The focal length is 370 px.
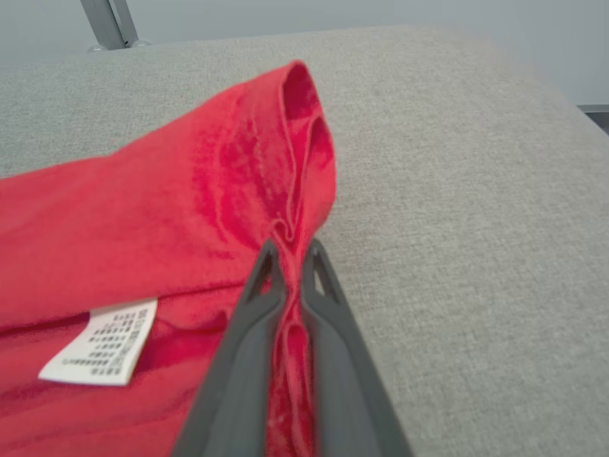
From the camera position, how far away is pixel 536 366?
13.7 cm

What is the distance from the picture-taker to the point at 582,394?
131 millimetres

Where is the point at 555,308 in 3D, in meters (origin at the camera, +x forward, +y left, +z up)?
(0.151, -0.105, -0.033)

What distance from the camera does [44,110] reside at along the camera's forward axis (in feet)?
0.757

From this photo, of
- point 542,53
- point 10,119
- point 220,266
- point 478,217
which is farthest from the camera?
point 542,53

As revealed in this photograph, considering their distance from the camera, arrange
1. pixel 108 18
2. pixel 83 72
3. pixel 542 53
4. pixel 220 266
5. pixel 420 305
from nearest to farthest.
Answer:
pixel 220 266, pixel 420 305, pixel 83 72, pixel 108 18, pixel 542 53

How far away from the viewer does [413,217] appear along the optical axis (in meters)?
0.179

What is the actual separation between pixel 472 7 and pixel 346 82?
0.459 m

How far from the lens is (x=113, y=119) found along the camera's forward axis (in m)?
0.223

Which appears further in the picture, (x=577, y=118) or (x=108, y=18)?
(x=108, y=18)

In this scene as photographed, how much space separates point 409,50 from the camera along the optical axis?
0.294 metres

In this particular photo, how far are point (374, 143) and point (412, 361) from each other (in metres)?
0.125

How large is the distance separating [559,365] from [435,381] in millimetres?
49

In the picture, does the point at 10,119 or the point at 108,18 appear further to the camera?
the point at 108,18

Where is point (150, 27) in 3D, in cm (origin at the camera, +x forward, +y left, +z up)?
(53.1, 23.2, 30.4)

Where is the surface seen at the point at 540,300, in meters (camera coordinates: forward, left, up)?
(0.153, -0.100, -0.031)

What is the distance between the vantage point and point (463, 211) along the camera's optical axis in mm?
183

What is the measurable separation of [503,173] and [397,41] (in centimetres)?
17.0

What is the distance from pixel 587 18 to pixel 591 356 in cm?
69.0

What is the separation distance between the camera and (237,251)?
13.0 cm

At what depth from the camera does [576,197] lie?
0.191 meters

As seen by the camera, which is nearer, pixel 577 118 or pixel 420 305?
pixel 420 305

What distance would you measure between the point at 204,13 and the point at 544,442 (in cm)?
61.0
